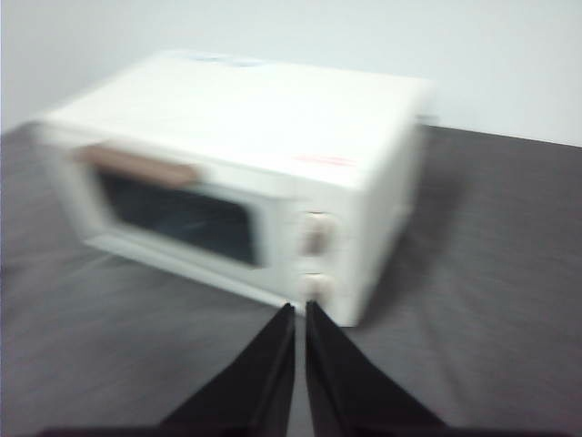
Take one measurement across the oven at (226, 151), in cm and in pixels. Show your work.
Actual size: about 27.4 cm
Edge pixels: (203, 282), (243, 59)
Size in the image = sqrt((243 - 203)^2 + (282 - 59)^2) = 227 px
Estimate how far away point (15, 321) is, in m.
0.478
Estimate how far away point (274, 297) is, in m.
0.441
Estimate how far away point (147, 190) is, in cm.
43.8
